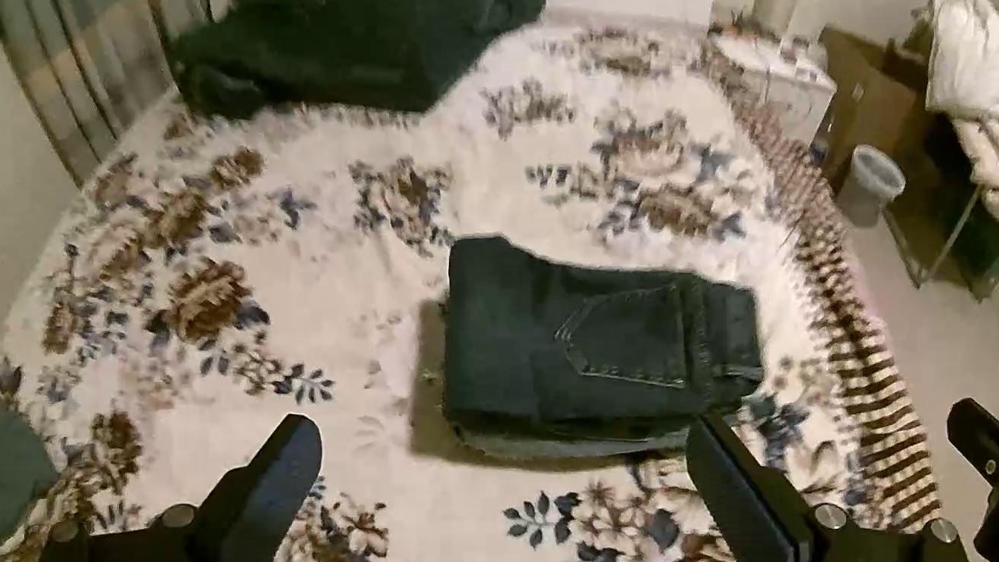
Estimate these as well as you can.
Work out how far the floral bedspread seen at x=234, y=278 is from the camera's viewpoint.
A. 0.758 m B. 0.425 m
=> A. 0.758 m
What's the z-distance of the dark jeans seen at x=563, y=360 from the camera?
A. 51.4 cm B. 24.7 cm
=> A. 51.4 cm
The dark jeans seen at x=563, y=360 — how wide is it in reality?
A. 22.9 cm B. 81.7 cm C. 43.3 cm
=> A. 22.9 cm
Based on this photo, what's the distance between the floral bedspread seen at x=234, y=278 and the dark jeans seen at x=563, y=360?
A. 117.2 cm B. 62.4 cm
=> B. 62.4 cm
